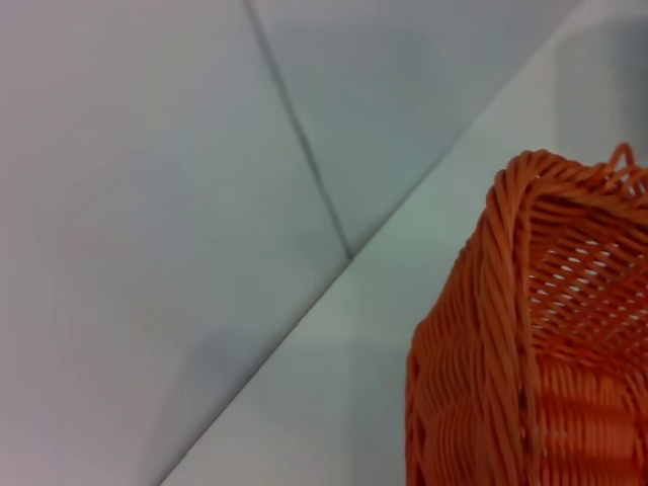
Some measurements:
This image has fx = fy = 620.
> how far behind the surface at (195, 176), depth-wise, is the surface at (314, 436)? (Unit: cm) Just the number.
7.5
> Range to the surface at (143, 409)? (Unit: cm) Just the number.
41.1
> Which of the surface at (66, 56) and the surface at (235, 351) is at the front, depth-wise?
surface at (66, 56)
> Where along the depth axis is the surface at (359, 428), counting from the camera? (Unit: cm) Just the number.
43.1
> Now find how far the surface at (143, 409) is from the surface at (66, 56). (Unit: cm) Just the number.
23.6
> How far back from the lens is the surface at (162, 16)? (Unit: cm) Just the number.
30.2
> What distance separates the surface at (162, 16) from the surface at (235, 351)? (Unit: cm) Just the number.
25.3
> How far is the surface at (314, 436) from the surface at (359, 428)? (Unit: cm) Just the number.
3.3
